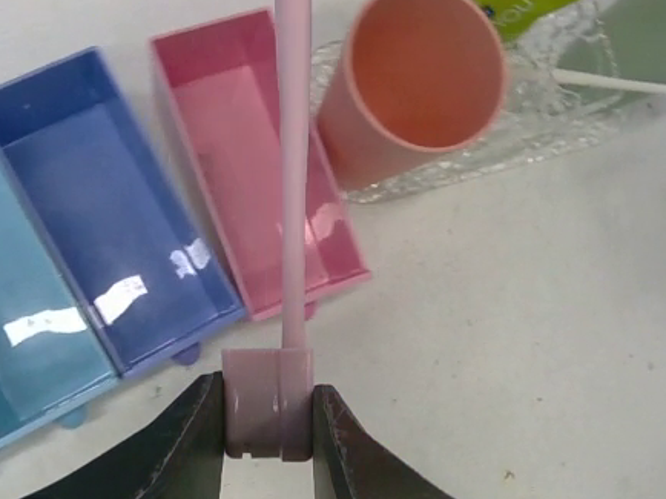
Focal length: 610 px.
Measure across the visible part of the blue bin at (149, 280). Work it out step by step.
Physical span ≈ 18.7 cm
Opposite edges: (32, 73), (193, 359)
Span in pixels = √((193 - 32)² + (359 - 73)²) = 328 px
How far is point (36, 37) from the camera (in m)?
0.384
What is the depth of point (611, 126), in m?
0.468
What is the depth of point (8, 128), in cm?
35.4
